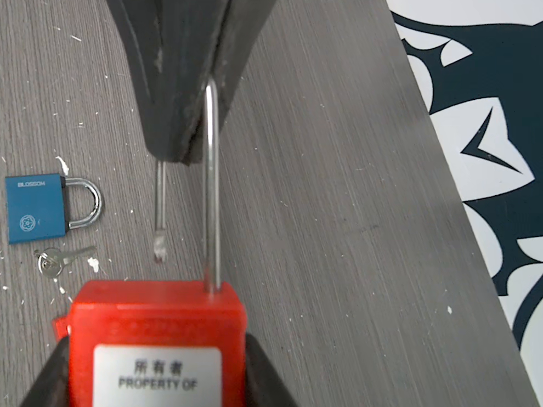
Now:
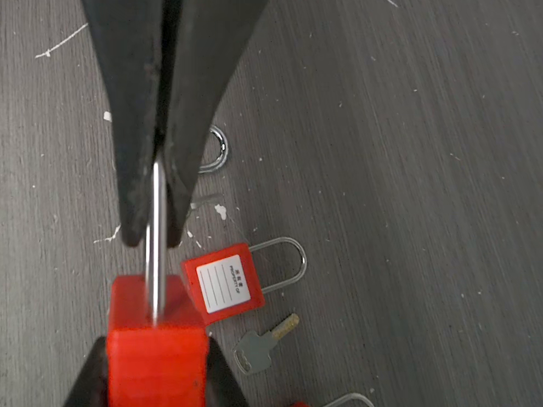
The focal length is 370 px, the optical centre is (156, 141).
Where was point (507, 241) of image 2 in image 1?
[319, 270]
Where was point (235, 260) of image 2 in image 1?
hidden
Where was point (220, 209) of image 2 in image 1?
[92, 262]
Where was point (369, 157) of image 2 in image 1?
[223, 206]
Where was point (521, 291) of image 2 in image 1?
[329, 310]
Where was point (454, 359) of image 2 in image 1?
[285, 376]
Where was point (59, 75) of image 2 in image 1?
out of view
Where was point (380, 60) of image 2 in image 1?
[231, 123]
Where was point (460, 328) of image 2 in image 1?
[289, 348]
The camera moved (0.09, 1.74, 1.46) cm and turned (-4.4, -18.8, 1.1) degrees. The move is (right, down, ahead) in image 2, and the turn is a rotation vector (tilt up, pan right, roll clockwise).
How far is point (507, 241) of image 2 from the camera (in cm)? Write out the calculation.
In image 1: (319, 270)
Lens distortion: small, but non-square pixels can throw off triangulation
Estimated depth ≈ 28.9 cm
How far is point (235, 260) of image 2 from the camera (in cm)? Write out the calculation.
In image 1: hidden, so can't triangulate
Estimated depth ≈ 24.4 cm
